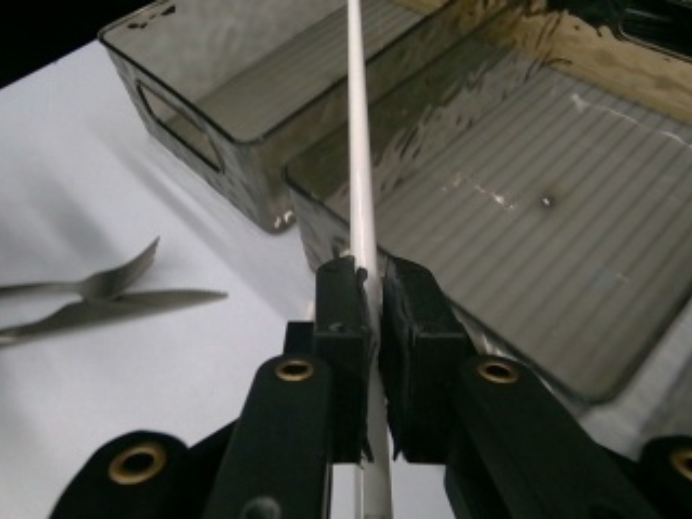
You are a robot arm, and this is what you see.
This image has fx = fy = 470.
Q: What depth does the camera see the bin at 556,204 at?
A: Approx. 282 mm.
Q: Say the depth of the fork at 27,286.
A: Approx. 274 mm.
Q: Compare the depth of the spot at pixel 197,50 and the spot at pixel 429,202; which is closer to the camera?
A: The spot at pixel 429,202.
